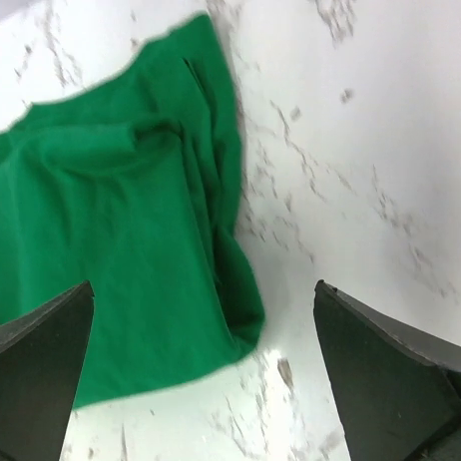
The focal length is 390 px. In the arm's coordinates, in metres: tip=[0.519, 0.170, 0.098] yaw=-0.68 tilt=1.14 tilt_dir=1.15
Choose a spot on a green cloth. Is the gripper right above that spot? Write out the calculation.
Green cloth: pixel (113, 187)
Where the gripper would land: (273, 303)
Error right in the picture ≈ -0.089 m
Error up in the picture ≈ 0.073 m
Picture right, in the arm's axes = (cos(yaw), sin(yaw)) = (cos(-0.68), sin(-0.68)) = (0.778, -0.629)
Picture up, in the arm's axes = (-sin(yaw), cos(yaw)) = (0.629, 0.778)
Move = error right * picture right + error up * picture up = -0.089 * (0.778, -0.629) + 0.073 * (0.629, 0.778) = (-0.023, 0.113) m
New position = tip + move = (0.519, 0.170) + (-0.023, 0.113) = (0.496, 0.283) m
Length of the move = sqrt((-0.023)^2 + 0.113^2) = 0.115 m
Lined up (within 0.02 m)? 0.115 >= 0.02, so no
